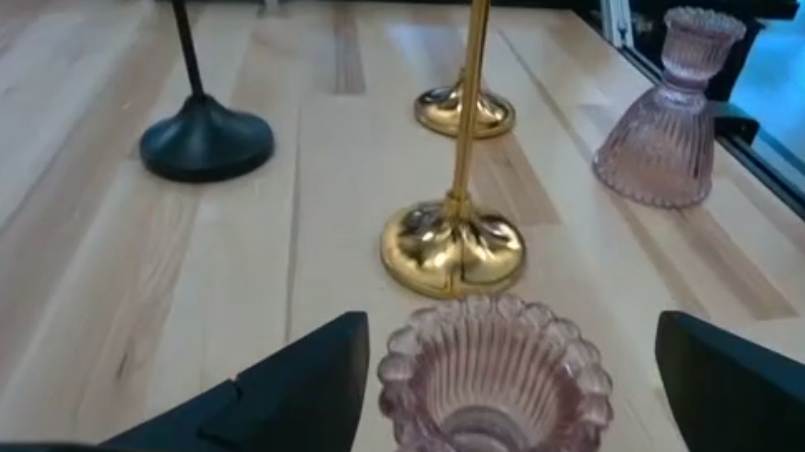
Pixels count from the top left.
In this photo, the way the shiny gold candlestick at (451, 243) must go, left or right, to reach the black holder at (210, 143) is left.
The answer for where the shiny gold candlestick at (451, 243) is vertically in the image relative to the black holder at (210, 143) is down.
